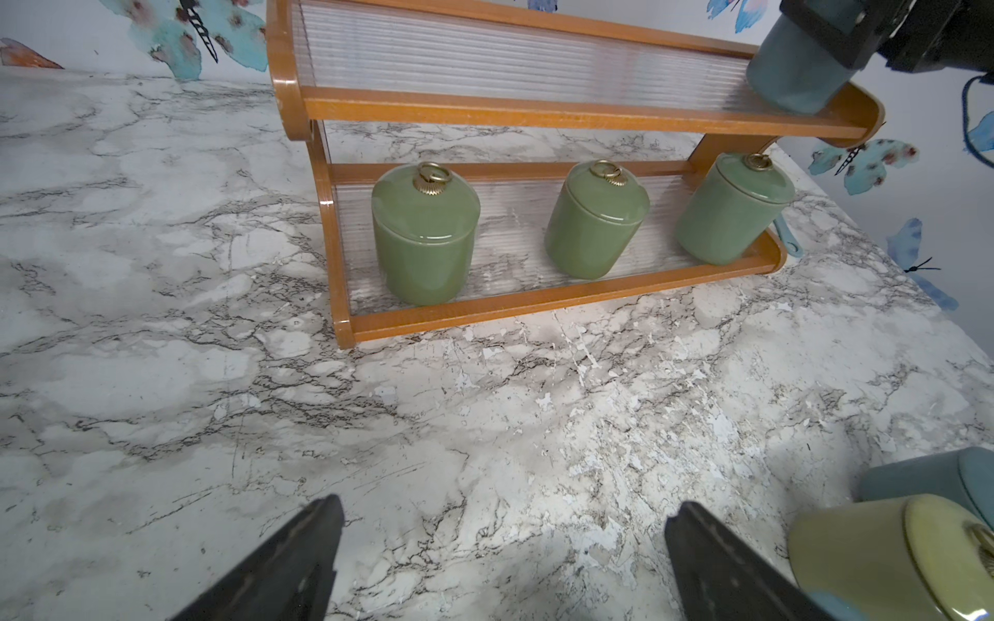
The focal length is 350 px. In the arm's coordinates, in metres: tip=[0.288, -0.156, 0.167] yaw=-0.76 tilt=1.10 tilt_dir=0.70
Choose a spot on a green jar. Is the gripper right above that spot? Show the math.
Green jar: at (426, 203)
Spot straight below the gripper: (448, 552)
Error right in the picture ~ -0.039 m
Error up in the picture ~ 0.174 m
Picture right, in the arm's axes = (cos(yaw), sin(yaw)) = (cos(-0.76), sin(-0.76)) = (0.725, -0.689)
Picture up, in the arm's axes = (-sin(yaw), cos(yaw)) = (0.689, 0.725)
Move = error right * picture right + error up * picture up = -0.039 * (0.725, -0.689) + 0.174 * (0.689, 0.725) = (0.092, 0.153) m
New position = tip + move = (0.288, -0.156) + (0.092, 0.153) = (0.380, -0.003) m
Distance to move = sqrt(0.092**2 + 0.153**2) = 0.179 m
Lined up (within 0.02 m)? 0.179 >= 0.02, so no
